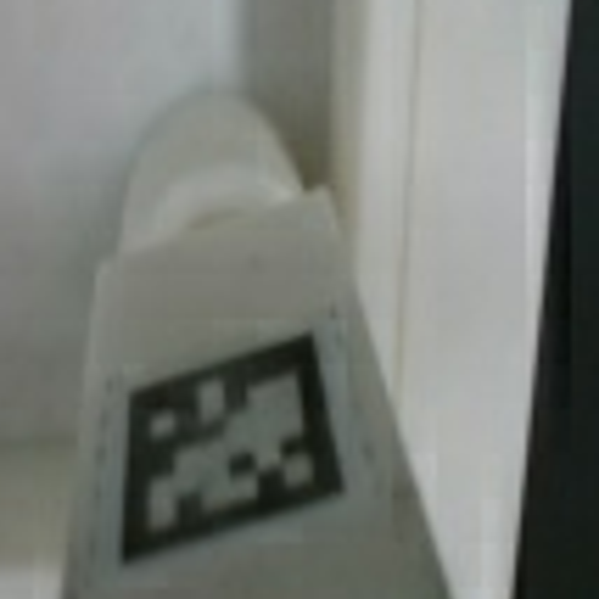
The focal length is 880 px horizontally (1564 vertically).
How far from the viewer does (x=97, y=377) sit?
0.094 metres

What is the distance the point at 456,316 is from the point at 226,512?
0.210 feet

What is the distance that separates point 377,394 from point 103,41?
73 millimetres

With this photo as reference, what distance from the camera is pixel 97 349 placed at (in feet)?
0.321

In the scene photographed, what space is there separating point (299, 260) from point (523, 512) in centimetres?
8.8

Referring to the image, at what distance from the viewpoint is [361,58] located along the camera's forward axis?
0.125 meters

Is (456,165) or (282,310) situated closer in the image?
(282,310)

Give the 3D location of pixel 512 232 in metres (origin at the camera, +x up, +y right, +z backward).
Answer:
(0.005, 0.031, -0.132)

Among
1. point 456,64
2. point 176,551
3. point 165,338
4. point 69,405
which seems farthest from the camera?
point 69,405

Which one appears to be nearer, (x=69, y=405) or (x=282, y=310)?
(x=282, y=310)

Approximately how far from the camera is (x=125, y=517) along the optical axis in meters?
0.079

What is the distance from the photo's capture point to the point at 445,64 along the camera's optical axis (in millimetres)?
125

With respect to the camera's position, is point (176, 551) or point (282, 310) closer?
point (176, 551)

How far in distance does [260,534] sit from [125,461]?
0.017 metres

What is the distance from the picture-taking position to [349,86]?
132 millimetres

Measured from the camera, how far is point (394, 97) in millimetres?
125

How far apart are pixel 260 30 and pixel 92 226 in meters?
0.033

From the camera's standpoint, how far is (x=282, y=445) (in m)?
0.082

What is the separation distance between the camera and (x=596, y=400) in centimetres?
17.3

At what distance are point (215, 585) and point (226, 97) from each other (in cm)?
8.0

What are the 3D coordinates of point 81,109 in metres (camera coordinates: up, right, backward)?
(0.017, -0.035, -0.141)

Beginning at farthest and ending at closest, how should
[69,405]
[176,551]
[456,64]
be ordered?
[69,405]
[456,64]
[176,551]

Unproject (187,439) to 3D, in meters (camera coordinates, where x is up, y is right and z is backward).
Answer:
(-0.008, -0.011, -0.084)
